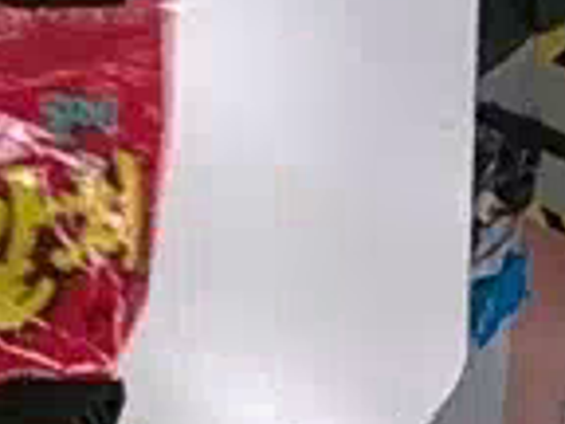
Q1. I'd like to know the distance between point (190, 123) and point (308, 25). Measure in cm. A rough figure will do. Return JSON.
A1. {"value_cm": 8}

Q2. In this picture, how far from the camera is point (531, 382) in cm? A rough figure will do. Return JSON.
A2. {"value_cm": 419}

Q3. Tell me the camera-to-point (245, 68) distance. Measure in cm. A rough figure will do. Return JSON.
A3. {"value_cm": 40}

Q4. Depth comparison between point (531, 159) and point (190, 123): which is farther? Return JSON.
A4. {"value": "point (531, 159)"}

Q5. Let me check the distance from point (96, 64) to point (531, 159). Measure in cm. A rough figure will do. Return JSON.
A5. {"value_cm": 245}

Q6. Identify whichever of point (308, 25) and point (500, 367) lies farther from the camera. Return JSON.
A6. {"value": "point (500, 367)"}

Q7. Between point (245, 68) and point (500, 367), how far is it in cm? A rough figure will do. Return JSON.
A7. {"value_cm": 324}

